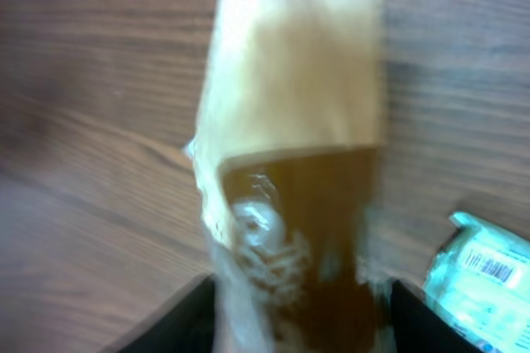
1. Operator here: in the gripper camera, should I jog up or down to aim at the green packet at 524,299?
Down
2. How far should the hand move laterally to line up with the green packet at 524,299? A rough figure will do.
Right: 114 millimeters
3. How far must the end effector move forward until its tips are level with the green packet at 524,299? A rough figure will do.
Around 55 millimeters
